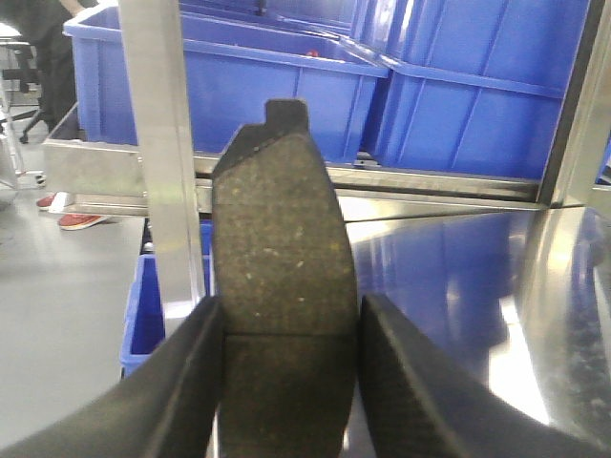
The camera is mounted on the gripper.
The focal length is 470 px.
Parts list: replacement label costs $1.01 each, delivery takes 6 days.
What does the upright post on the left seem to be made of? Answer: It seems to be made of a silvery metal.
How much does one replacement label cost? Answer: One replacement label costs $1.01.
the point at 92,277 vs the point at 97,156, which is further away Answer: the point at 92,277
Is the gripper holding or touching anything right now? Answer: A long, dark object with a rounded outline
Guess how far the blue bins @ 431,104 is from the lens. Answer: 75.1 cm
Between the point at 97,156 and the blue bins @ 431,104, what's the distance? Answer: 50.4 cm
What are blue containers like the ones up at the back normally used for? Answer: Storing and sorting items
